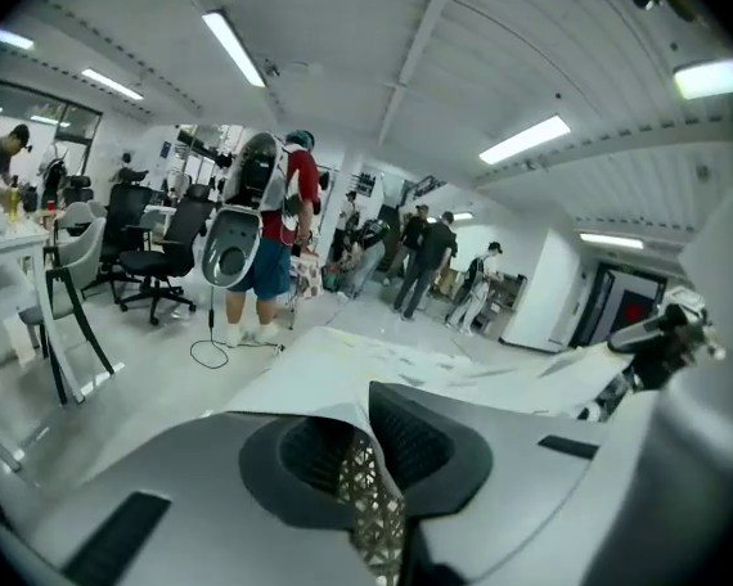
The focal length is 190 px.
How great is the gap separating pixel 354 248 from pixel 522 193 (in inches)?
128.90

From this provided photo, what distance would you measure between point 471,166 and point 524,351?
3667mm

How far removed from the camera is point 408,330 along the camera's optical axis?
8.487 feet

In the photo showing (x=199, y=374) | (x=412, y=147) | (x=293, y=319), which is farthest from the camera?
(x=412, y=147)

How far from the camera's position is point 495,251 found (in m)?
2.759

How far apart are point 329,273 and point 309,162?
2.244m

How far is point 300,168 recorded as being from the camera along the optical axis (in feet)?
3.156

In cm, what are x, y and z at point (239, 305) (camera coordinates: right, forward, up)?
(-86.8, 118.5, -8.9)

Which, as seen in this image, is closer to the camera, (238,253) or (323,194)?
(238,253)

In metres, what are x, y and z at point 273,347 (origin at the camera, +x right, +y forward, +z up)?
(-0.727, 1.402, -0.434)

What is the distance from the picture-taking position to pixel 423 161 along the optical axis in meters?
3.107

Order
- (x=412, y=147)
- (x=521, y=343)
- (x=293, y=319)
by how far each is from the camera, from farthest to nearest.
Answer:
(x=521, y=343)
(x=412, y=147)
(x=293, y=319)

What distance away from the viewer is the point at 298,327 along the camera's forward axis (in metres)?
1.798

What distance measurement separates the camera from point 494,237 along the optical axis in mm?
4059

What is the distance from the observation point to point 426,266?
2.722 m

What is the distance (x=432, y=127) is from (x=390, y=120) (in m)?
0.629

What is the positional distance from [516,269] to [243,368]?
454.0 centimetres

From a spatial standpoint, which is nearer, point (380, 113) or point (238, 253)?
point (238, 253)

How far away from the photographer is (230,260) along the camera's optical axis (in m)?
0.950

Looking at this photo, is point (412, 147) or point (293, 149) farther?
point (412, 147)

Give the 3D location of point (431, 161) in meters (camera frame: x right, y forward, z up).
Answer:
(1.232, 3.111, 2.454)

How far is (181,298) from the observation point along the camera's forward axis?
1.311 m

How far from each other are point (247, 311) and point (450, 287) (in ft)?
14.531
